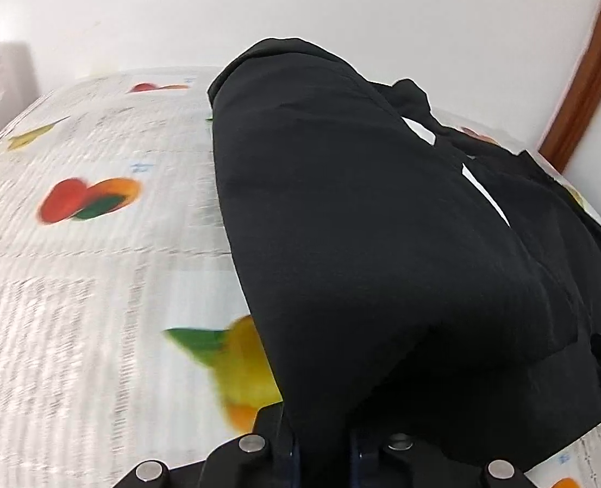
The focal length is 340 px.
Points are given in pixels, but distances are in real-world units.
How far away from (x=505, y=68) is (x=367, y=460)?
659 mm

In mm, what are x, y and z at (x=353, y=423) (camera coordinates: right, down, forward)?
(15, 51, 84)

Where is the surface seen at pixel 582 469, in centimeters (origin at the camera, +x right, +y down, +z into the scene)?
(16.9, 12.8, 11.0)

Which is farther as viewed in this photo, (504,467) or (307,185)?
(307,185)

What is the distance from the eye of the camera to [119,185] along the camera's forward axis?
0.730 feet

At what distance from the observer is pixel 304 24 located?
42.4 centimetres

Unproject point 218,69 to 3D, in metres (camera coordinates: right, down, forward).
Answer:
(-0.128, -0.272, 0.456)

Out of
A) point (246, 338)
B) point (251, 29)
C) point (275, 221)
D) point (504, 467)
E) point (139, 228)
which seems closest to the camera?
point (504, 467)

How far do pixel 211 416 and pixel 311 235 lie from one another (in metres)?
0.085

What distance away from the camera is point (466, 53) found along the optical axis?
0.457 metres

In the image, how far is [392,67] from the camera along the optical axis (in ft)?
1.572

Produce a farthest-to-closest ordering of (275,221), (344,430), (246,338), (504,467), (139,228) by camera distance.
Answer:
(139,228) > (246,338) > (275,221) > (344,430) > (504,467)

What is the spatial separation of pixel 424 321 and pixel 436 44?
539mm

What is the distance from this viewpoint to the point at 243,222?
0.126 m

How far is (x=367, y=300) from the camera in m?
0.091

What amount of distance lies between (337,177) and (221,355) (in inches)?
3.64

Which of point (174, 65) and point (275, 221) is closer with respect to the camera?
point (275, 221)

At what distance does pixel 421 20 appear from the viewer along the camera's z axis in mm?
422

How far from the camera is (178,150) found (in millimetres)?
269

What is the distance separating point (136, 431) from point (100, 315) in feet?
0.207

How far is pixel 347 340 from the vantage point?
0.089 m

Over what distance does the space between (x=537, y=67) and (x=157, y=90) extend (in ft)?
2.134
